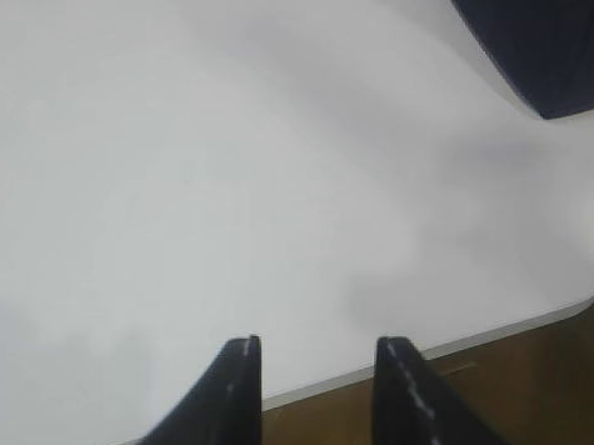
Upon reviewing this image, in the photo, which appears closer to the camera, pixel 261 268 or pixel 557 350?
pixel 261 268

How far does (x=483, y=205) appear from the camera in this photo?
1.391 feet

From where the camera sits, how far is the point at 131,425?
13.85 inches

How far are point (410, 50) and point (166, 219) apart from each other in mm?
252

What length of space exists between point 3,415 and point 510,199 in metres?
0.35

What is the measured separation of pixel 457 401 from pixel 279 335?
0.956ft

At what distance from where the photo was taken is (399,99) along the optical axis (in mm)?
488

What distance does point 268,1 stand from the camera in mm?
572

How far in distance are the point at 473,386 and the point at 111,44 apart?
0.91 m

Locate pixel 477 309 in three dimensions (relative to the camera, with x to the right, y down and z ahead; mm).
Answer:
(111, 54, 380)

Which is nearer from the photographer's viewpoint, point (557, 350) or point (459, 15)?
point (459, 15)

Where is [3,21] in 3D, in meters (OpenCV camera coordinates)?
(-0.271, -0.185, 0.577)

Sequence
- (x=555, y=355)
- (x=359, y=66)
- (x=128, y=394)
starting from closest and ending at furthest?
(x=128, y=394) < (x=359, y=66) < (x=555, y=355)

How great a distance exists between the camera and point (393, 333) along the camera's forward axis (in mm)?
374

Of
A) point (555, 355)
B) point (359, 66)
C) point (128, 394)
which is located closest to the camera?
point (128, 394)

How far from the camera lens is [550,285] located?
386 mm

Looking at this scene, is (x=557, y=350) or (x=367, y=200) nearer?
(x=367, y=200)

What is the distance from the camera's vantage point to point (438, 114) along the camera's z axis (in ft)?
1.56

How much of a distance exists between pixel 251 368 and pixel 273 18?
501 millimetres

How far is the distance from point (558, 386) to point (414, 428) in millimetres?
1194

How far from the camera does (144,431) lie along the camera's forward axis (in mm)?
349

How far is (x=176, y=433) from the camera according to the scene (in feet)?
0.27

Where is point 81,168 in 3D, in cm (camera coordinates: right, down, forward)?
(-16.2, -4.1, 46.7)
